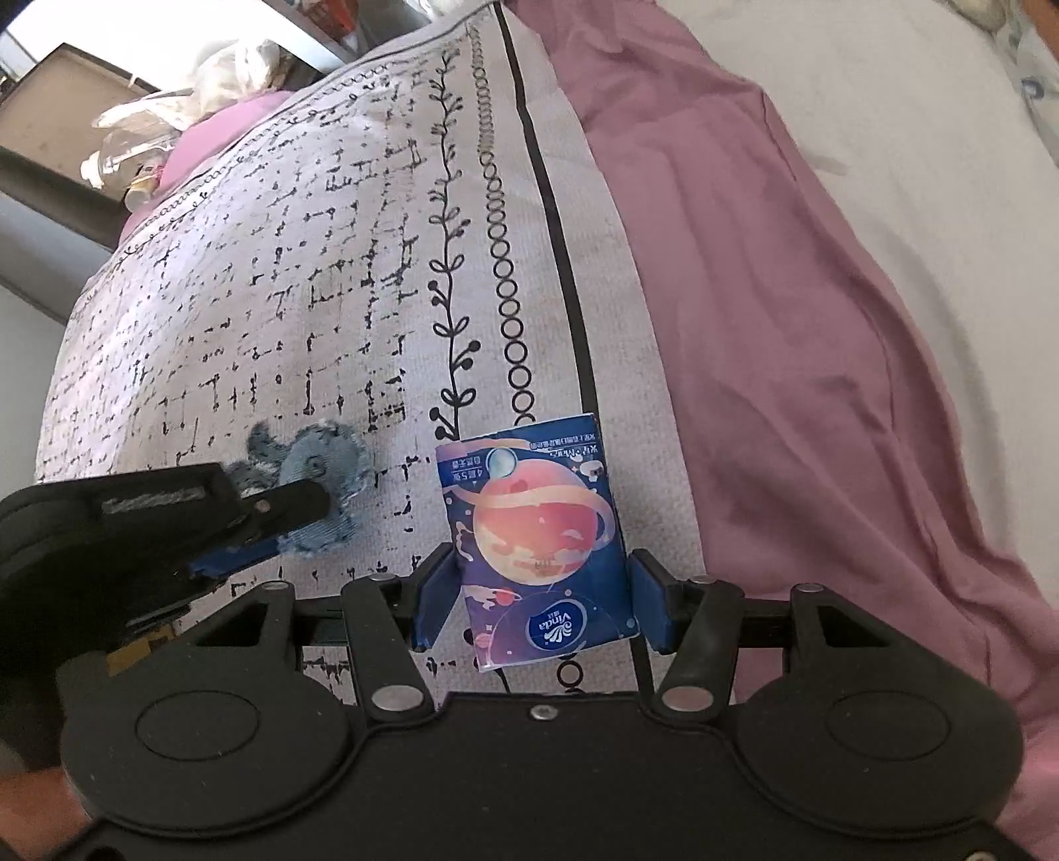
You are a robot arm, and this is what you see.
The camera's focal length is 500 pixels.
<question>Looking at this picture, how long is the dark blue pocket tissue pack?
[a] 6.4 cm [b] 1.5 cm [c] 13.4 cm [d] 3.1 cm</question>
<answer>a</answer>
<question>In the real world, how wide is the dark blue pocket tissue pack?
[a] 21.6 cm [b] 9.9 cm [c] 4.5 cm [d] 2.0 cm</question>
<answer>c</answer>
